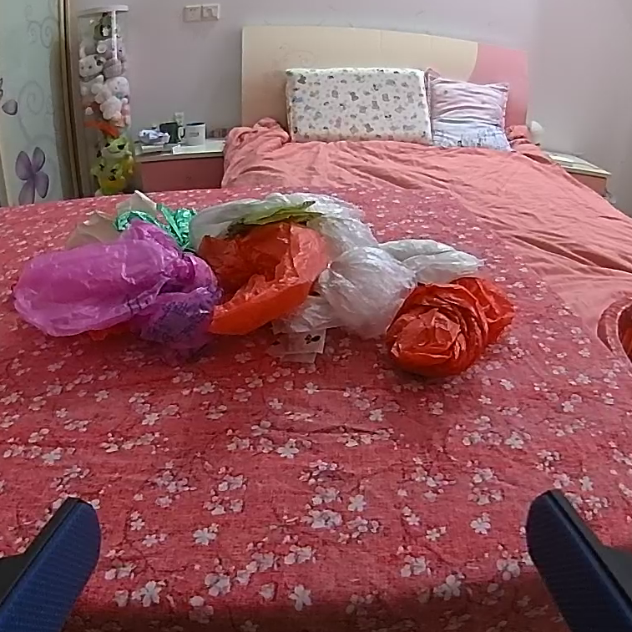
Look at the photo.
In the picture, is the red flowered cloth @ (315, 533) further left or further right than the orange bag @ (444, 326)?
1) left
2) right
1
Against the purple bag @ (143, 281), is the red flowered cloth @ (315, 533) farther from or nearer to the camera? Pick farther or closer.
1) farther
2) closer
2
Does the orange bag @ (444, 326) come in narrower than 0.1 m?
1) No
2) Yes
2
To get to the red flowered cloth @ (315, 533), does the orange bag @ (444, 326) need to travel up or down in the frame?
1) up
2) down
2
Left or right: which way does the red flowered cloth @ (315, 533) travel to reach the purple bag @ (143, 281) in this shot?
1) right
2) left
2
If the robot picked up the red flowered cloth @ (315, 533) and carried it over to the purple bag @ (143, 281), would it move up or down in the image?
1) up
2) down
1
